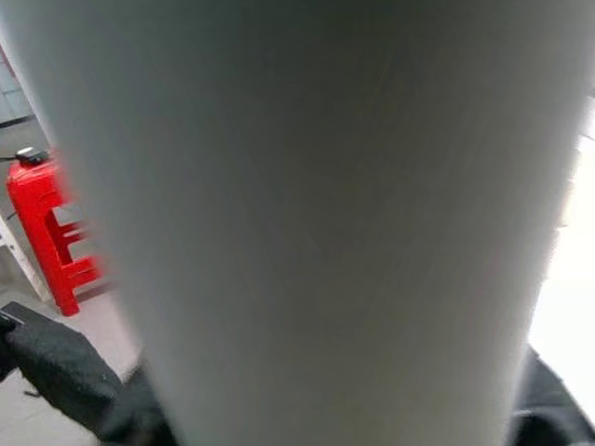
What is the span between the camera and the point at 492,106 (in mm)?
46

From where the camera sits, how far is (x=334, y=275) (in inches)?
2.00

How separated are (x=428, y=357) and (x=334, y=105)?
0.114 feet

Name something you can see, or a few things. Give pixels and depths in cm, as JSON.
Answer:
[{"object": "leg", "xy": [319, 226], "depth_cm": 4.9}]

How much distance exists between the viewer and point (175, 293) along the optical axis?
54mm

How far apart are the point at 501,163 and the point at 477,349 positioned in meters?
0.025

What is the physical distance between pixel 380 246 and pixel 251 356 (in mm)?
22

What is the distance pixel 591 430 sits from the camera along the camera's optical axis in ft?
0.206

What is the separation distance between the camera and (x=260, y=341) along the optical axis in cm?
5.5

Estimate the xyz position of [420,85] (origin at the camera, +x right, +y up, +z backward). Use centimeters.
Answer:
(1.3, 1.4, -4.5)

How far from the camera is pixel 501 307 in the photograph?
56 mm

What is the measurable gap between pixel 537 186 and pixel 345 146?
24 millimetres

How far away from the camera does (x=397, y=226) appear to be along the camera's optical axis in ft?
0.160

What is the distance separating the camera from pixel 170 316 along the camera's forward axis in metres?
0.057

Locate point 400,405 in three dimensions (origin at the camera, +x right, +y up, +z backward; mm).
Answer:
(14, -26, -60)
